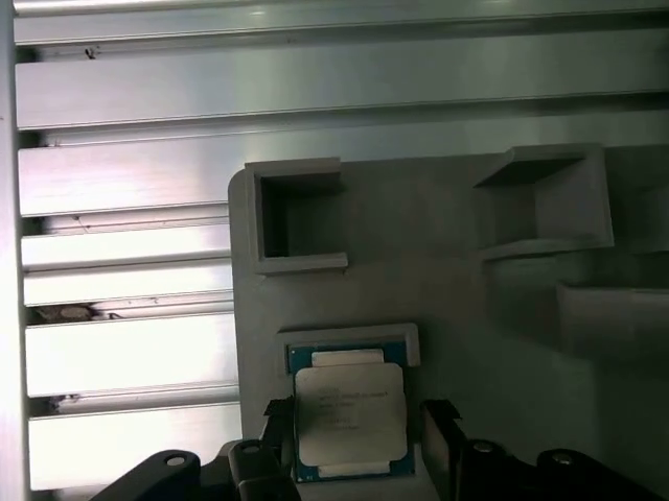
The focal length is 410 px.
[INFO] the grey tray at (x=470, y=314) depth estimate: 7.1 inches
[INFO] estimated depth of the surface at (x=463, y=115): 7.6 inches
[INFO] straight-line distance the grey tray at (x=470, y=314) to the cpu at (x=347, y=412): 2.7 inches
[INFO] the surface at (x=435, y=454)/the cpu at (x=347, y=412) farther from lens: the cpu at (x=347, y=412)
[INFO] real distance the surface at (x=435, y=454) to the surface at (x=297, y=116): 5.8 inches
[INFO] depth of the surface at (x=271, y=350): 6.9 inches
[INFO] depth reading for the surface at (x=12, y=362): 7.1 inches
